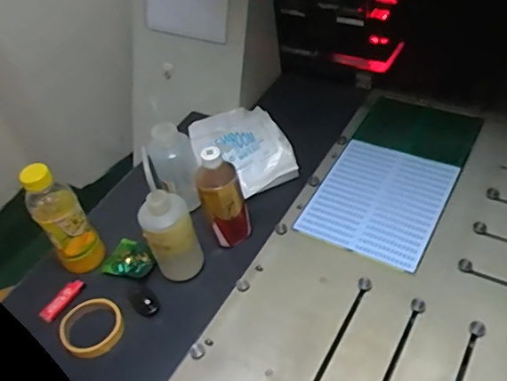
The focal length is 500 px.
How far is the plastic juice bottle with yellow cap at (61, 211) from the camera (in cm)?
79.3
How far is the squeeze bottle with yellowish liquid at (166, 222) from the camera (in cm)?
76.5
